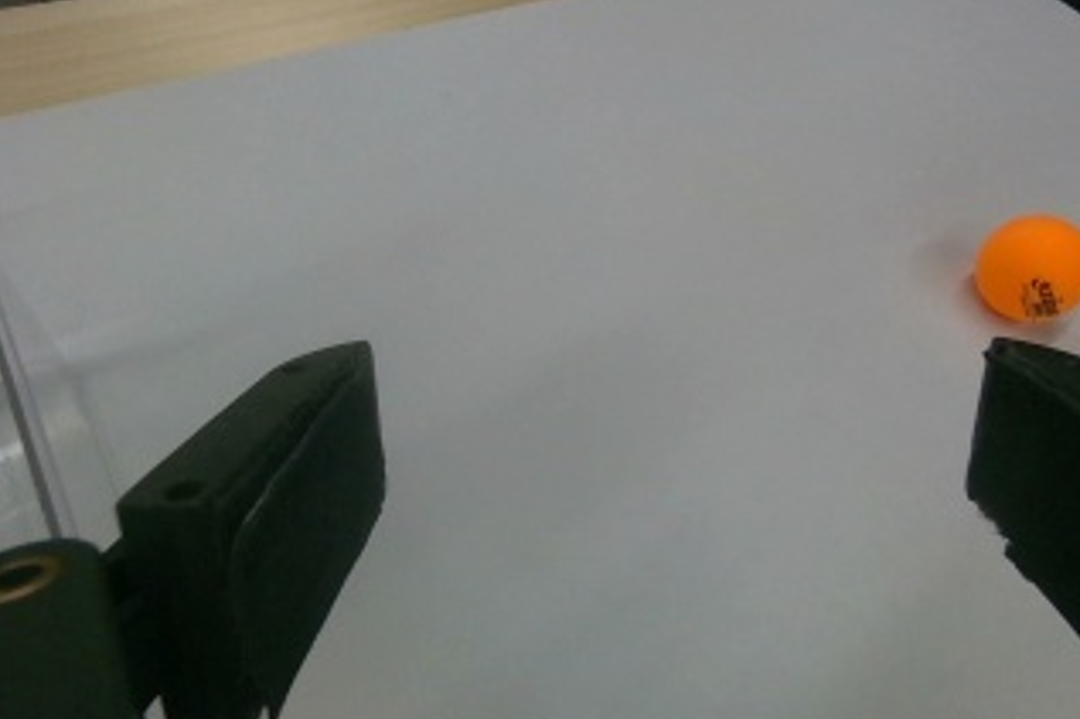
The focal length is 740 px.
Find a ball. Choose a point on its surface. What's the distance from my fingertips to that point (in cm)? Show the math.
Where the fingertips would meet: pixel (666, 383), depth ~ 11.4 cm
Ball: pixel (1034, 270), depth ~ 26.3 cm
Forward = object depth - fingertip depth = 26.3 - 11.4 = 14.9 cm
Right of the fingertips ~ 14.4 cm
Down from the fingertips ~ -3.0 cm
Total distance = sqrt(forward**2 + right**2 + down**2) = sqrt(14.9**2 + 14.4**2 + (-3.0)**2) = 20.9 cm
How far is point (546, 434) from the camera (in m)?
0.224
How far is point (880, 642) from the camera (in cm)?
20.5
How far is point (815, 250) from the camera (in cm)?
29.2
